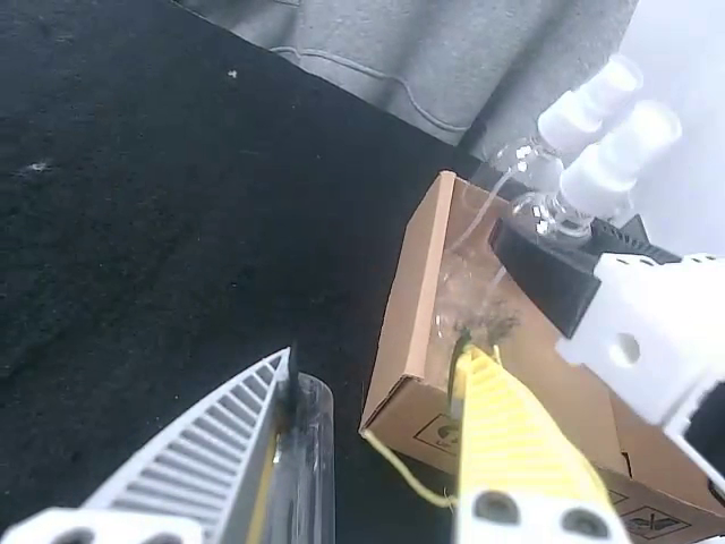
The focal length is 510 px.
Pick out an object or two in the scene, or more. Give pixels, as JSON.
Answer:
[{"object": "clear bottle", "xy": [308, 455]}]

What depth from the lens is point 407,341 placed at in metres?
0.206

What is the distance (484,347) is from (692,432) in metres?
0.163

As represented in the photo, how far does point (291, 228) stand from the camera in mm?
289

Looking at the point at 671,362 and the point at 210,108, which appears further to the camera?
the point at 210,108

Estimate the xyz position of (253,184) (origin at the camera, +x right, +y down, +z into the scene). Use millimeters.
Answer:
(-56, -48, 301)

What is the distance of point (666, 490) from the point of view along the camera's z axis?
239mm

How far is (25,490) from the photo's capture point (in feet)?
0.542

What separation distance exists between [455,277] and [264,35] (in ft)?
1.294

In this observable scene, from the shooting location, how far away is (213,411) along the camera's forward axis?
10.2 centimetres

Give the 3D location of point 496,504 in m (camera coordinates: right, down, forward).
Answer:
(0.022, 0.036, 0.079)

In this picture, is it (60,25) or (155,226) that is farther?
(60,25)

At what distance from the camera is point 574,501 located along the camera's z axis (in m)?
0.078

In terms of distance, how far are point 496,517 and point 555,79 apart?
1.686 feet

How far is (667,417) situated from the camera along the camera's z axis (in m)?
0.129

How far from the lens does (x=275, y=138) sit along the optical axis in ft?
1.108

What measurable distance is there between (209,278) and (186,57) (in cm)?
19.0
